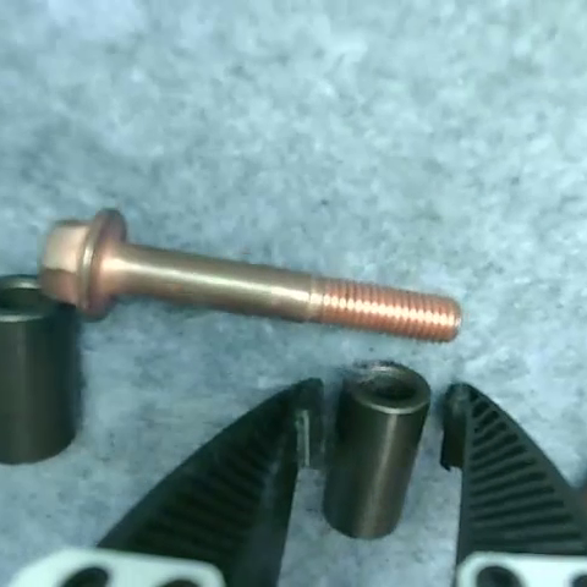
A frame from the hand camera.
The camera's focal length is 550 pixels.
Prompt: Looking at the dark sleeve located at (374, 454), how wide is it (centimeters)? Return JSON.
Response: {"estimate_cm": 1.7}

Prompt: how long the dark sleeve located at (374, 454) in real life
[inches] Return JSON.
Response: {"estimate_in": 1.4}

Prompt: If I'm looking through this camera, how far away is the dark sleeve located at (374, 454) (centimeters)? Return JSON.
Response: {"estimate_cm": 10.7}

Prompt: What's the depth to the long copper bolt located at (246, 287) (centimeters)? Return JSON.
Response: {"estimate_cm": 10.1}

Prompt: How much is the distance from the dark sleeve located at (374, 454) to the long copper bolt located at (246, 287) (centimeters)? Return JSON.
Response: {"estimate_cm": 4.0}

